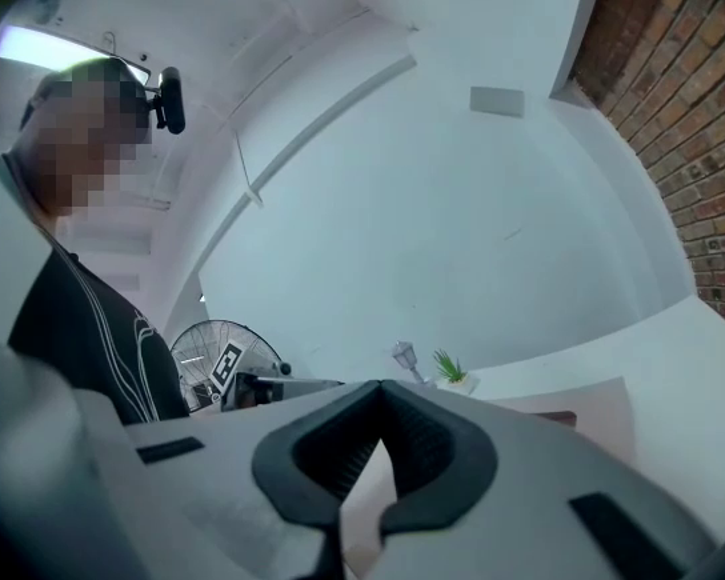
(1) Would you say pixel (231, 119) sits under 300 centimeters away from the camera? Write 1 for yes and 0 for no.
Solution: 1
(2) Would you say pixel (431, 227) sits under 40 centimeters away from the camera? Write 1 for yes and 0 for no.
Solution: 0
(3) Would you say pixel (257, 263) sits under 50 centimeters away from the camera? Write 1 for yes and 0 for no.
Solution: 0
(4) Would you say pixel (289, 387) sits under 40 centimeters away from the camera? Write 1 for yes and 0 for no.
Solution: 1
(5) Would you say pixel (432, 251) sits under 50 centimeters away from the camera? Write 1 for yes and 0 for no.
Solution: 0
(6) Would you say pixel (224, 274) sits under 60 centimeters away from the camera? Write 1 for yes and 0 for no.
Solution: 0
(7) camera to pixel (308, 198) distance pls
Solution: 95.4 centimeters
